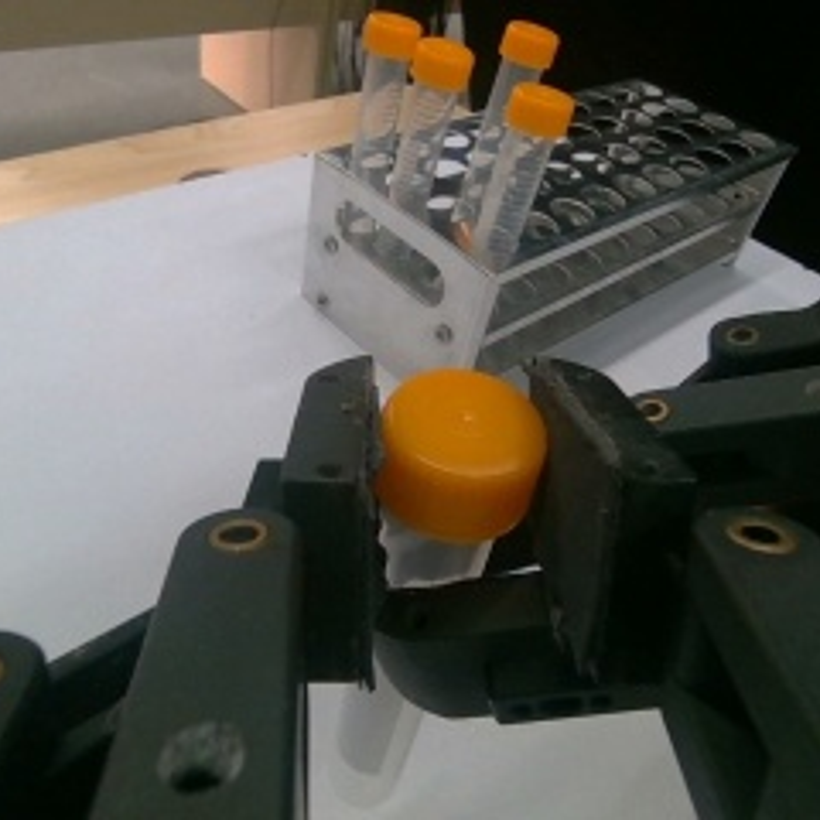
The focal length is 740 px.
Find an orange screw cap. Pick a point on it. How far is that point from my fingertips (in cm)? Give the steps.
Where the fingertips would meet: pixel (441, 422), depth: about 11.2 cm
Orange screw cap: pixel (462, 435), depth: about 9.6 cm
Forward = object depth - fingertip depth = 9.6 - 11.2 = -1.6 cm
Right of the fingertips: about 0.1 cm
Down from the fingertips: about 0.1 cm
Distance = sqrt(forward^2 + right^2 + down^2) = sqrt((-1.6)^2 + 0.1^2 + 0.1^2) = 1.6 cm
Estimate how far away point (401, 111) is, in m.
0.292
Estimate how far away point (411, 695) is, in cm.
10.5
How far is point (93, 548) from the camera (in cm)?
24.1
